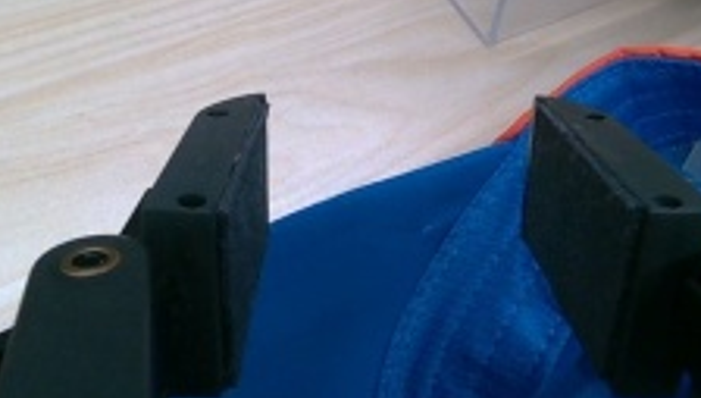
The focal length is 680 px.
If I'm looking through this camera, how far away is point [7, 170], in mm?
It's roughly 191 mm from the lens.
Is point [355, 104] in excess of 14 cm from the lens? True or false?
True.
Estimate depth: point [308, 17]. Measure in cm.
Point [308, 17] sits about 22.4 cm away.
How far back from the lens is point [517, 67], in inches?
It's roughly 8.5 in from the lens.
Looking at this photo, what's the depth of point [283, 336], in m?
Around 0.137 m.
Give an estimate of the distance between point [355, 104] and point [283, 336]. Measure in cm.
Estimated: 9.0 cm.
